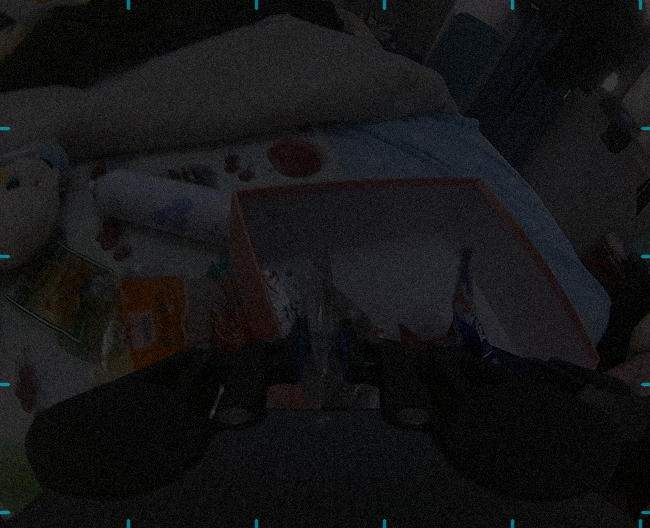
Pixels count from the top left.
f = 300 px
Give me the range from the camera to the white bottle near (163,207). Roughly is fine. 283 mm.
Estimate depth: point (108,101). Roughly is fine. 306 mm.
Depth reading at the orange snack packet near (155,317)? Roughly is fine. 230 mm.
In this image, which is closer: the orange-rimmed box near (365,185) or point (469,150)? The orange-rimmed box near (365,185).
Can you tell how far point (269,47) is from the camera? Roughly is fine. 503 mm.
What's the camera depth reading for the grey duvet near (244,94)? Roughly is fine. 406 mm.
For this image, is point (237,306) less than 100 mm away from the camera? Nope.
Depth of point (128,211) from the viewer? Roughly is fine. 279 mm.
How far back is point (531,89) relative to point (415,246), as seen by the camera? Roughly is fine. 1110 mm.
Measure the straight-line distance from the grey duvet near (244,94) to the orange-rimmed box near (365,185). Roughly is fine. 264 mm.
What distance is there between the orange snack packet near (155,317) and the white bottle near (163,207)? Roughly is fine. 118 mm.
